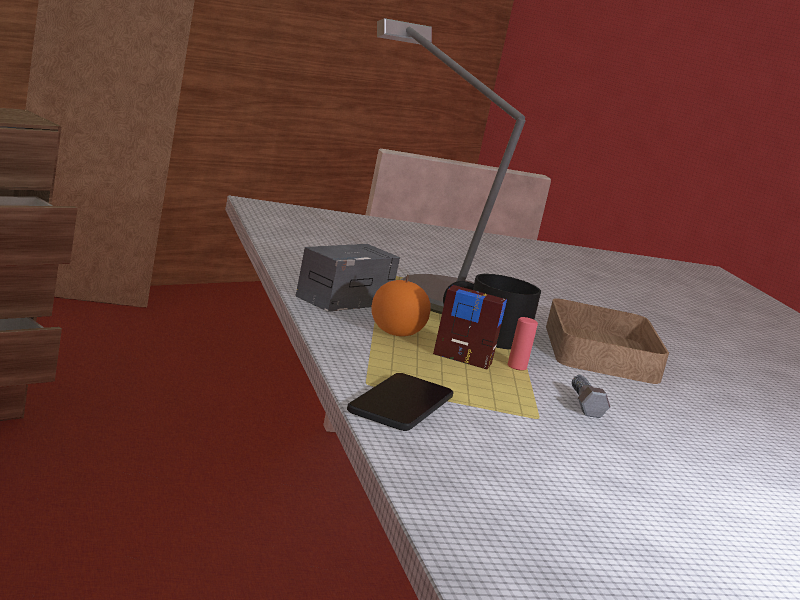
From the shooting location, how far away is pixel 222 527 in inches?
102.43

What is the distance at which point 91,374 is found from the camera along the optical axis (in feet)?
10.763

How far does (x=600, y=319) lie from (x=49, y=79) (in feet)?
7.766

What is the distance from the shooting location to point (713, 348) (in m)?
1.856

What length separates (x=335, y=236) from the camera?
2059 millimetres

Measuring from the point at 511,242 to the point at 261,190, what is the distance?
218.0 centimetres

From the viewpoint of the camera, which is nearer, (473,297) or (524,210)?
(473,297)

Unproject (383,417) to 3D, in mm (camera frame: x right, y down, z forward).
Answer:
(-17, 122, 1274)

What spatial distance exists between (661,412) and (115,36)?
2596 mm

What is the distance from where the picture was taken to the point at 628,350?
1.602m

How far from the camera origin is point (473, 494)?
3.778 ft

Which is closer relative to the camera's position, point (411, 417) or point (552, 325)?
point (411, 417)

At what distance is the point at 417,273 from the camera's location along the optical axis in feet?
6.328

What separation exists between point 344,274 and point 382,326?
0.104 metres

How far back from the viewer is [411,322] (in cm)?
155.3

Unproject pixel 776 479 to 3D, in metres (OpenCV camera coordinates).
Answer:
(0.419, 0.200, 1.359)

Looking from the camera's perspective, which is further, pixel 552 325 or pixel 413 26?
pixel 413 26

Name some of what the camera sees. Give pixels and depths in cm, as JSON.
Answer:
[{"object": "box", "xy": [469, 326], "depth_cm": 152.0}, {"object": "tray", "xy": [610, 332], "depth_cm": 179.4}]
